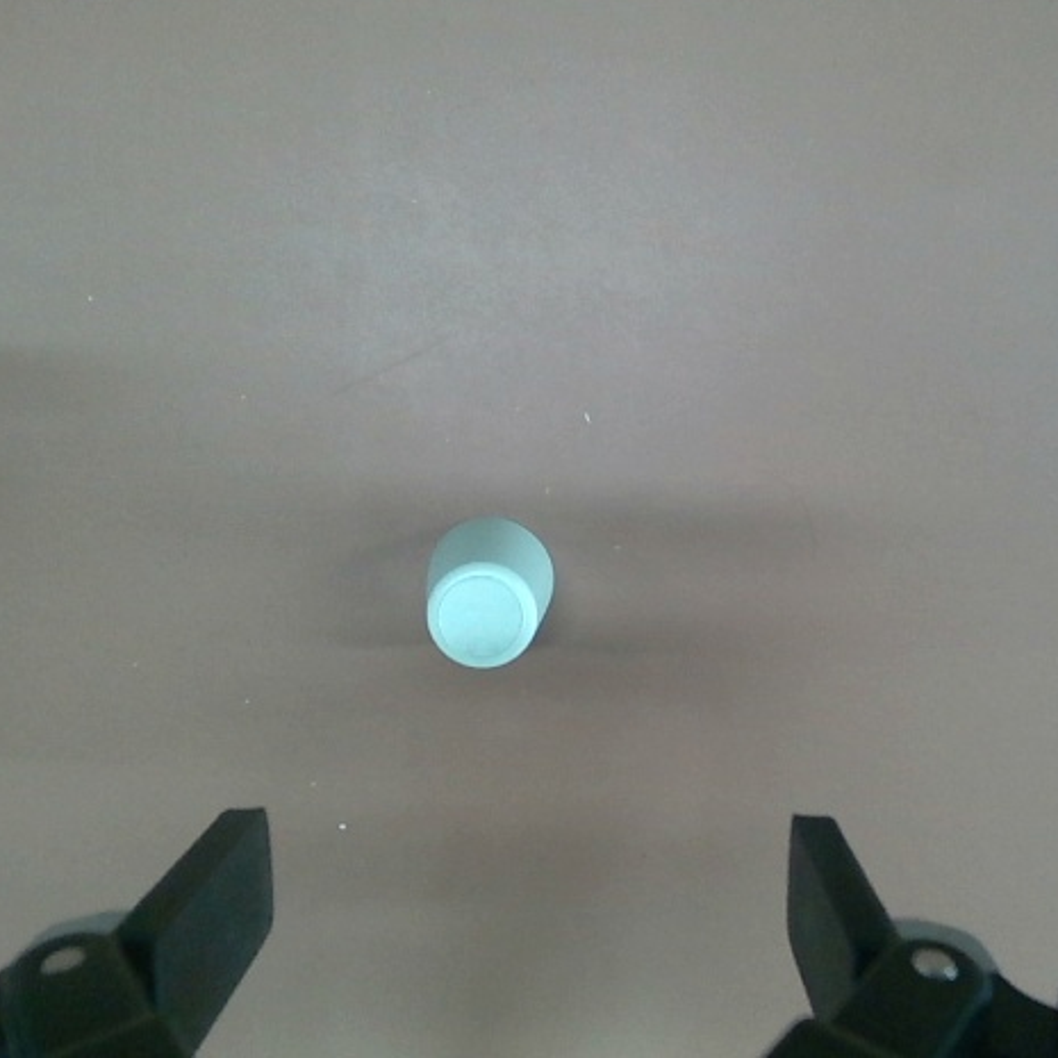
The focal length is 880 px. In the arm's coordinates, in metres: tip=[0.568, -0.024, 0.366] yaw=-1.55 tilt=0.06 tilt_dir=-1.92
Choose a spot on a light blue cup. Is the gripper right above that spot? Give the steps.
Light blue cup: at (492, 579)
Where the gripper would land: (539, 532)
Offset right in the image ≈ -0.023 m
Offset up in the image ≈ -0.011 m
Image right, in the arm's axes = (cos(yaw), sin(yaw)) = (cos(-1.55), sin(-1.55)) = (0.021, -1.000)
Image up, in the arm's axes = (-sin(yaw), cos(yaw)) = (1.000, 0.021)
Move = offset right × image right + offset up × image up = -0.023 × (0.021, -1.000) + (-0.011) × (1.000, 0.021) = (-0.011, 0.023) m
New position = tip + move = (0.568, -0.024) + (-0.011, 0.023) = (0.557, -0.001) m
Length of the move = √((-0.011)² + 0.023²) = 0.025 m
Lined up (within 0.02 m)? 0.025 ≥ 0.02, so no
